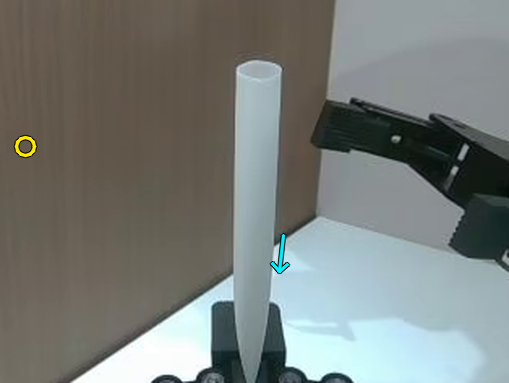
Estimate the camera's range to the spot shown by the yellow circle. Seen from the camera, the spot shown by the yellow circle lies at a depth of 422 millimetres.
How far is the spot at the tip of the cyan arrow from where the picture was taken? The depth of the spot at the tip of the cyan arrow is 729 millimetres.
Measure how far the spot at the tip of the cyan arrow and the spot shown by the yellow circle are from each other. The segment joining the spot at the tip of the cyan arrow and the spot shown by the yellow circle has a length of 377 millimetres.
